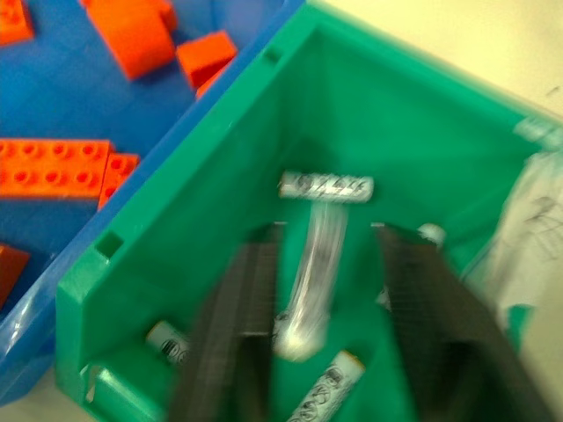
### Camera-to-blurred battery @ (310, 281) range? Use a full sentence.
The blurred battery @ (310, 281) has a depth from the camera of 17.3 centimeters.

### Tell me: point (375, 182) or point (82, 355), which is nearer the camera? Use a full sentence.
When point (375, 182) and point (82, 355) are compared by distance to the camera, the closer is point (82, 355).

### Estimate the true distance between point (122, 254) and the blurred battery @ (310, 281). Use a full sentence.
The direct distance between point (122, 254) and the blurred battery @ (310, 281) works out to 9.7 centimeters.

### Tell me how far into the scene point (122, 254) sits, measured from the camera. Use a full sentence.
Relative to the camera, point (122, 254) sits at a depth of 10.2 centimeters.

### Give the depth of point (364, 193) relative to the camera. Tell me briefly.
The camera is separated from point (364, 193) by 18.6 centimeters.

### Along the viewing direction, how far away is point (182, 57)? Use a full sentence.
From the viewpoint of this photo, point (182, 57) is 20.1 centimeters away.

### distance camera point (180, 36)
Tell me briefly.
The depth of point (180, 36) is 22.1 centimeters.

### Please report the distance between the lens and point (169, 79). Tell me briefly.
Measured from the camera, point (169, 79) is 21.4 centimeters away.

